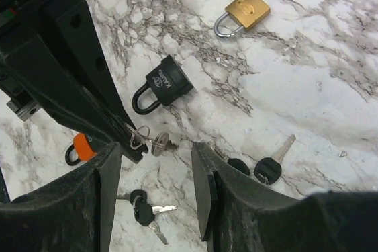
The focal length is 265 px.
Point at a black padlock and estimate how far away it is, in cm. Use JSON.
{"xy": [164, 84], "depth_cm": 35.2}
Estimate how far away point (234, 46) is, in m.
0.358
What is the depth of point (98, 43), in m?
0.159
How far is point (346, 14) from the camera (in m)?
0.313
